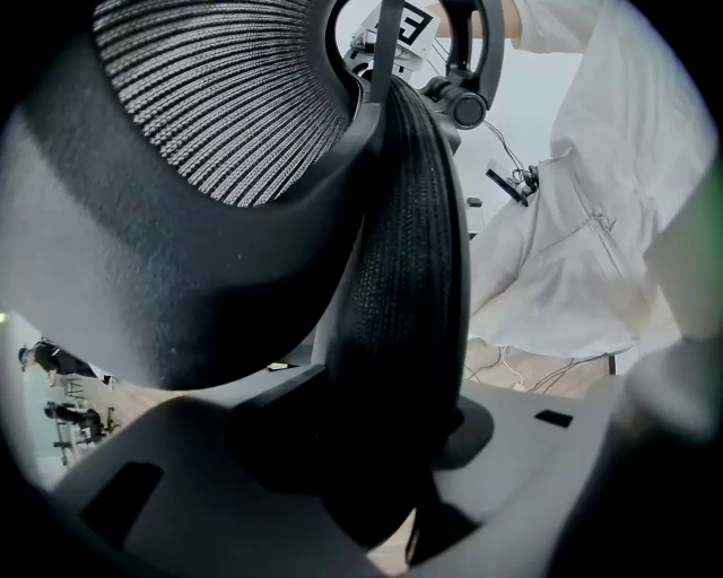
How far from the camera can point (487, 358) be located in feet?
3.136

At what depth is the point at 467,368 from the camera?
0.954 metres
